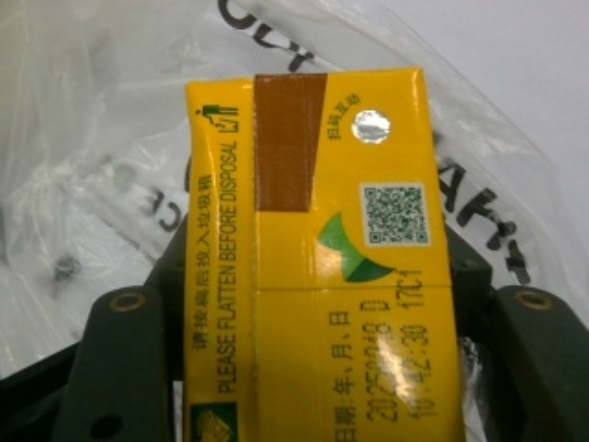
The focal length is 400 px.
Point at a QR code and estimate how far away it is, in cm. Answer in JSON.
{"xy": [392, 201], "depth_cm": 7.5}
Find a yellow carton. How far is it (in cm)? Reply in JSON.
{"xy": [321, 354], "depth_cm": 6.8}
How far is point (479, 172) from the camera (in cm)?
16.8
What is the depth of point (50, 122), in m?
0.202
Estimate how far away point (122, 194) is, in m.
0.215
